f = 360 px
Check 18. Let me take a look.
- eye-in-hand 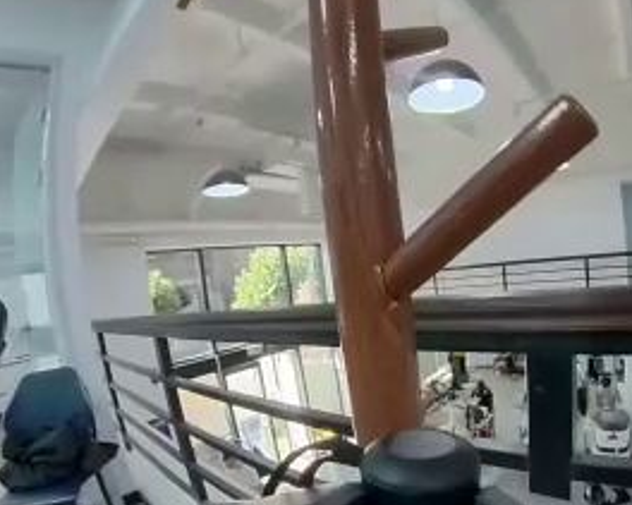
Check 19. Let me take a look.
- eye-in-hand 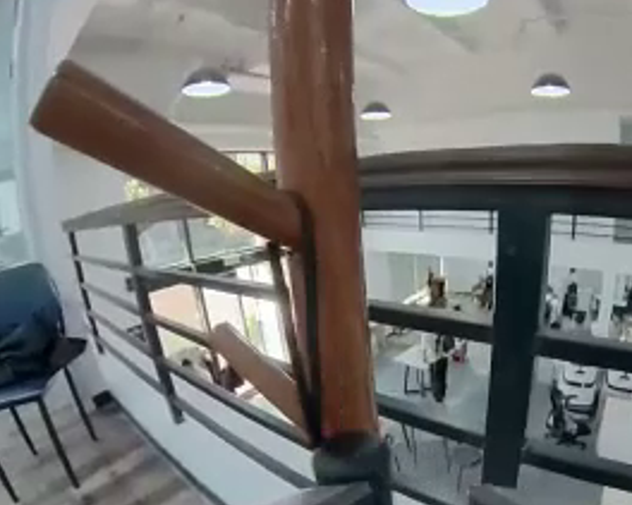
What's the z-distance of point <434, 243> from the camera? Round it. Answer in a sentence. Point <434, 243> sits 7.0 metres from the camera.
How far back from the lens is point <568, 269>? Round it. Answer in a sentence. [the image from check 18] The distance between the lens and point <568, 269> is 5.0 metres.
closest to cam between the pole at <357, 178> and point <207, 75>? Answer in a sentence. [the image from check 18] Comparing how far the pole at <357, 178> and point <207, 75> are from the camera, the nearer is the pole at <357, 178>.
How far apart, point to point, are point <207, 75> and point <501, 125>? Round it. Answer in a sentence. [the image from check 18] The Euclidean distance from point <207, 75> to point <501, 125> measures 4.6 metres.
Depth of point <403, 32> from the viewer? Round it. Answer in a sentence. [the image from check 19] The estimated depth of point <403, 32> from the camera is 5.1 metres.
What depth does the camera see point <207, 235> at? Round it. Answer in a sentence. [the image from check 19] Seen from the camera, point <207, 235> lies at a depth of 7.0 metres.
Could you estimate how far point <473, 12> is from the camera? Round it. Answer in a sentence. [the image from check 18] The camera sees point <473, 12> at a depth of 3.4 metres.
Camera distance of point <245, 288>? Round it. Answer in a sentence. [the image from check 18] By my estimate, point <245, 288> is 7.0 metres from the camera.
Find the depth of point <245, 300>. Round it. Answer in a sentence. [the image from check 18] The distance from the camera to point <245, 300> is 6.9 metres.
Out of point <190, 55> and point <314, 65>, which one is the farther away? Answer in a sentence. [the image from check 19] Depth comparison of point <190, 55> and point <314, 65>: the farther is point <190, 55>.
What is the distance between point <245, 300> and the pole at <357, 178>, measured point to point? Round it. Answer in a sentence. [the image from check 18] The distance of point <245, 300> from the pole at <357, 178> is about 7.0 metres.
